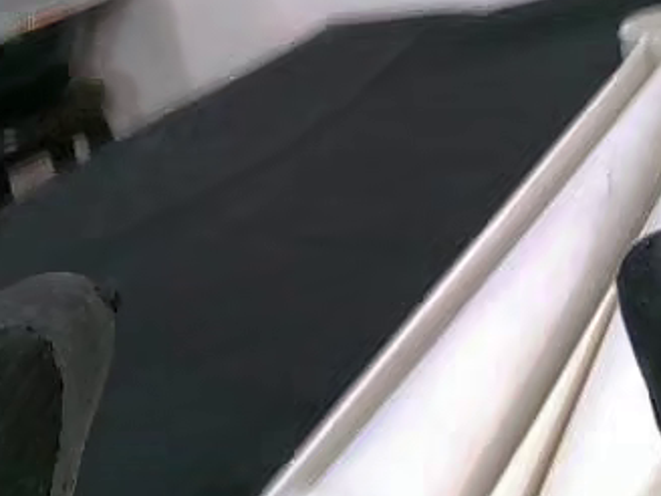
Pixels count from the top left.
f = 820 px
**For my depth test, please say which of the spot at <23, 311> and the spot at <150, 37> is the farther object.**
spot at <150, 37>

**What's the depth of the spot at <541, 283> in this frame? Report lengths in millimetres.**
221

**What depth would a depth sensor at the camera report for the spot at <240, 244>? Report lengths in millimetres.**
433

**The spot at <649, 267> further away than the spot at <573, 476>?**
no

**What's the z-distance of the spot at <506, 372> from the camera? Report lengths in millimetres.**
195

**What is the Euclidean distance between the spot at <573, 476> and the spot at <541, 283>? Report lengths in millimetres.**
59

